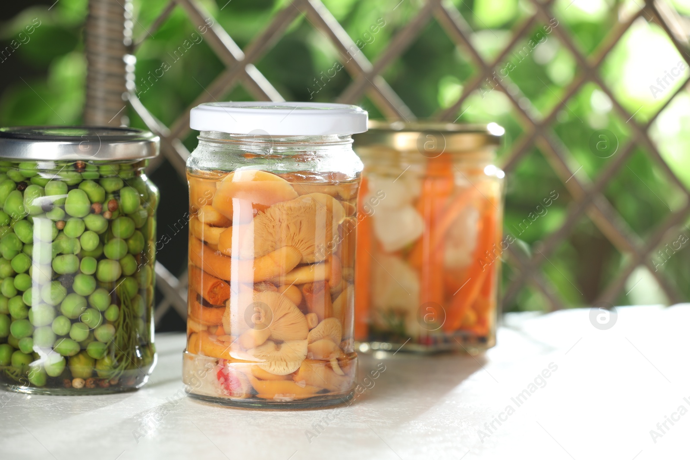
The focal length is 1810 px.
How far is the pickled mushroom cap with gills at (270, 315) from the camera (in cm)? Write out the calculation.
Edges: (222, 319), (306, 320)
True span: about 3.2 cm
Span in the image = sqrt((306 - 222)^2 + (320 - 319)^2) = 84 px
Distance from the camera = focal length * true span / span in the image = 1810 * 3.2 / 84 = 69.0 cm
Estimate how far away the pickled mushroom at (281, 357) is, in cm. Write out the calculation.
Edges: (247, 352), (307, 350)
True span: about 2.3 cm
Span in the image = sqrt((307 - 247)^2 + (352 - 350)^2) = 60 px
Distance from the camera = focal length * true span / span in the image = 1810 * 2.3 / 60 = 69.4 cm
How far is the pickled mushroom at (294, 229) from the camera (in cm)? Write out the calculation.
Edges: (253, 219), (344, 219)
True span: about 3.5 cm
Span in the image = 344 - 253 = 91 px
Distance from the camera = focal length * true span / span in the image = 1810 * 3.5 / 91 = 69.6 cm
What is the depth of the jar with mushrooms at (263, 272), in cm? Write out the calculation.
Edges: (278, 102), (267, 407)
True span: about 11.8 cm
Span in the image = sqrt((278 - 267)^2 + (407 - 102)^2) = 305 px
Distance from the camera = focal length * true span / span in the image = 1810 * 11.8 / 305 = 70.0 cm
